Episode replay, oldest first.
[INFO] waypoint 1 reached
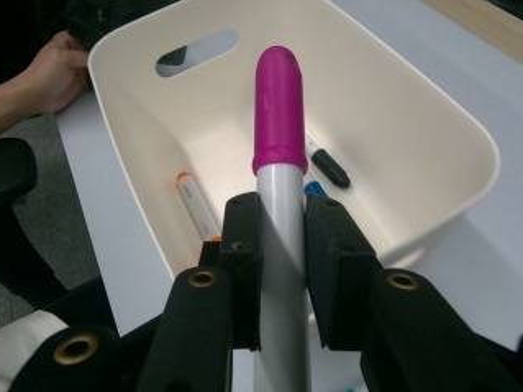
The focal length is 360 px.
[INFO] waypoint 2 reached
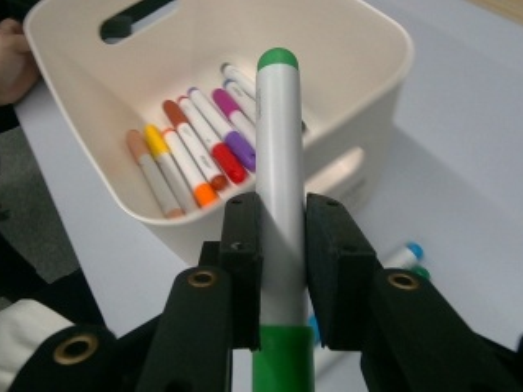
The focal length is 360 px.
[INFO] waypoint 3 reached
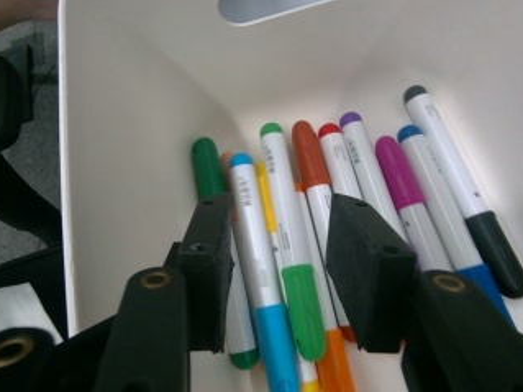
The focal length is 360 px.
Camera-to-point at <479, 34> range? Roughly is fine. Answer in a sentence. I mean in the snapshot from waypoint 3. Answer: Its depth is about 18 cm.
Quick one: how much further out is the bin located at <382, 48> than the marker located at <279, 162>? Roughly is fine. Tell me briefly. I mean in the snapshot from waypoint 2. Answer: 12 cm more distance.
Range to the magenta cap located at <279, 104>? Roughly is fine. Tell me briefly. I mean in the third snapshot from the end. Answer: Close to 13 cm.
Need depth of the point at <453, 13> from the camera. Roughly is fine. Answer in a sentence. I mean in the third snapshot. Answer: The point at <453, 13> sits about 18 cm away.
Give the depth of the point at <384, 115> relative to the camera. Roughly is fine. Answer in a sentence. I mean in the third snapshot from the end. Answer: That's 27 cm.
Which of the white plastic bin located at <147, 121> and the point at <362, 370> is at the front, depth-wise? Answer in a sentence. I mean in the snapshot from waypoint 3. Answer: The nearer one is the white plastic bin located at <147, 121>.
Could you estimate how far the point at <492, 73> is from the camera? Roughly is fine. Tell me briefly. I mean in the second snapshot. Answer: About 36 cm from the camera.
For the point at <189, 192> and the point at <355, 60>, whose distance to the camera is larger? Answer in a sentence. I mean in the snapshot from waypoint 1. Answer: I'd go with the point at <189, 192>.
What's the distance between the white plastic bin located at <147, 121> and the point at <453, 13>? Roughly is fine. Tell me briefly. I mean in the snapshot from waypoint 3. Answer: Around 16 cm.
